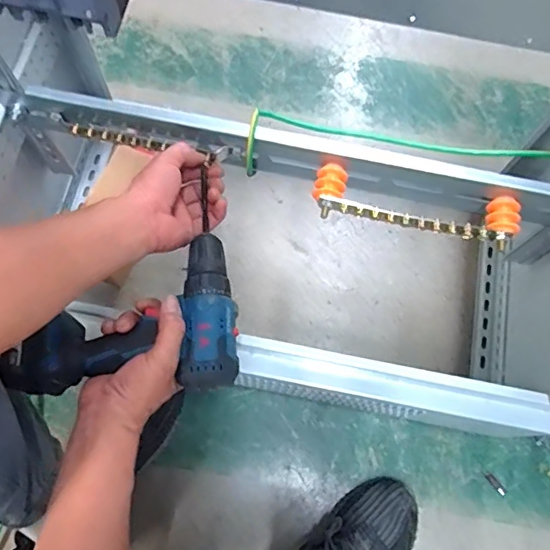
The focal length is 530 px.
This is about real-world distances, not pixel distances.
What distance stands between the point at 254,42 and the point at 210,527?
808 mm

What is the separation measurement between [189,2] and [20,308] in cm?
75.9

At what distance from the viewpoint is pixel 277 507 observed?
2.381ft

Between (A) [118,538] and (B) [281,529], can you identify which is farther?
(B) [281,529]

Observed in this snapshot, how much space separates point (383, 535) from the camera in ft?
2.218

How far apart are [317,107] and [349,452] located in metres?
0.574

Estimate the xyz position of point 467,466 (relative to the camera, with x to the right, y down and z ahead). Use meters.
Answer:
(0.274, 0.272, 0.755)

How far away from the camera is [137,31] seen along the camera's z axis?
93.1cm

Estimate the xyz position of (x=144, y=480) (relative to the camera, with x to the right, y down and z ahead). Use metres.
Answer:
(-0.176, 0.277, 0.717)

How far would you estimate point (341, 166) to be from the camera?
59.4 cm

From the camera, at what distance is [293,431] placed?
0.757m

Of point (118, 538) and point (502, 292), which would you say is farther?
point (502, 292)

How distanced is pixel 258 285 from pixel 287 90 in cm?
36.3

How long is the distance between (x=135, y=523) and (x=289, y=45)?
82.3cm

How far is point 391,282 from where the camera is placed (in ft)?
2.762

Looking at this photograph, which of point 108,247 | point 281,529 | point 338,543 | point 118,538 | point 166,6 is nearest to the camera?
point 118,538

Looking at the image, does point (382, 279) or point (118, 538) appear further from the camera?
point (382, 279)

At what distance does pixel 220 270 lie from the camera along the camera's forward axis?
0.537 meters

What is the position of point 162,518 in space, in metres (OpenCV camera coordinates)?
(-0.150, 0.325, 0.710)

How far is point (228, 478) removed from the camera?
0.733 metres

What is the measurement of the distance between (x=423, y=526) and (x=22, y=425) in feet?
1.769

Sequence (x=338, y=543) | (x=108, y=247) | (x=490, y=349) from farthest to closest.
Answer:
(x=490, y=349), (x=338, y=543), (x=108, y=247)

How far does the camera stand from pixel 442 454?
0.756m
